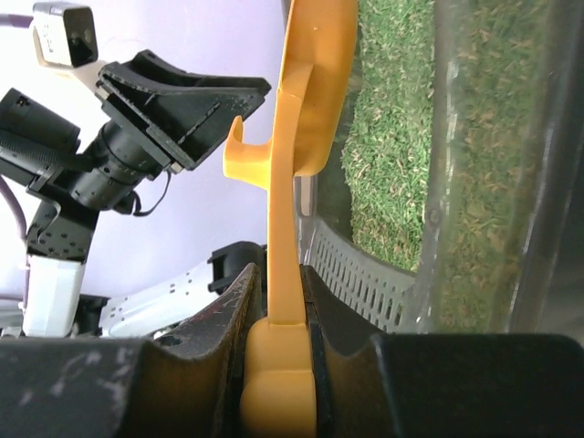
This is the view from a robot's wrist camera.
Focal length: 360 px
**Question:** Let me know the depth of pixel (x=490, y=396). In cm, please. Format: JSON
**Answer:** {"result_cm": 3.1}

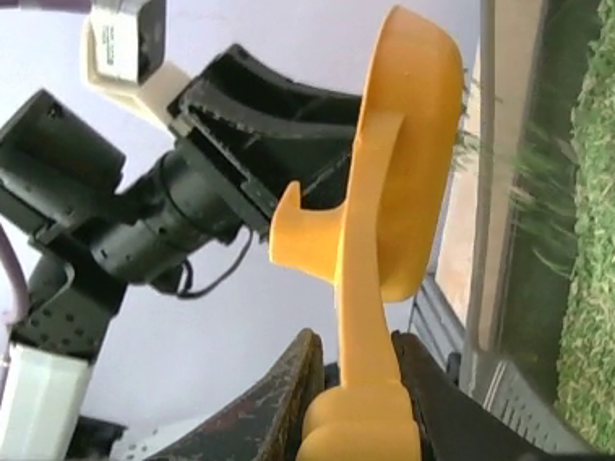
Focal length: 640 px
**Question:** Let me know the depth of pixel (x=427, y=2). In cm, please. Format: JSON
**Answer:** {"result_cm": 74.4}

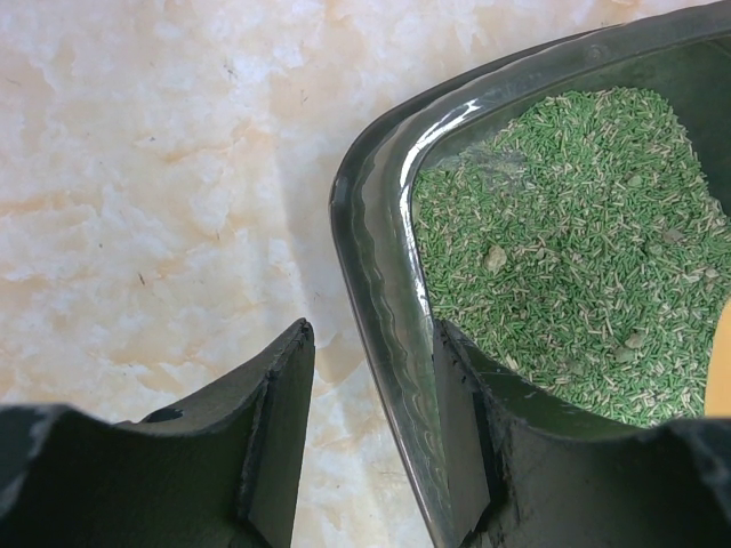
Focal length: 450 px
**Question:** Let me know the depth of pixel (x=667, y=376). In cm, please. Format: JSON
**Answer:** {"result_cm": 26.1}

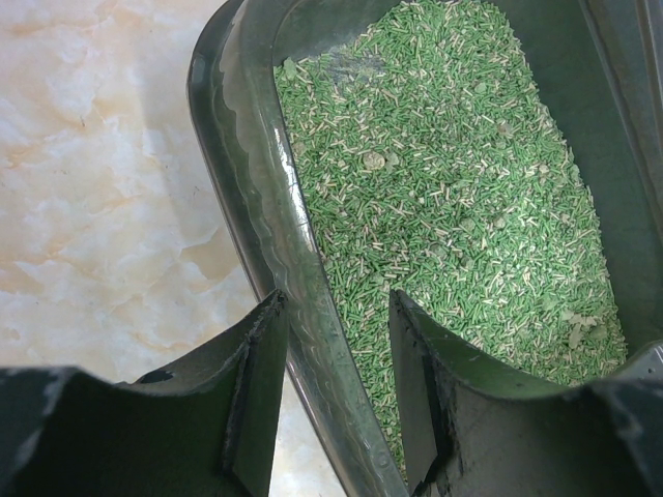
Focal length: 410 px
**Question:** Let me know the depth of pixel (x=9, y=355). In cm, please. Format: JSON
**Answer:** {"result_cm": 23.0}

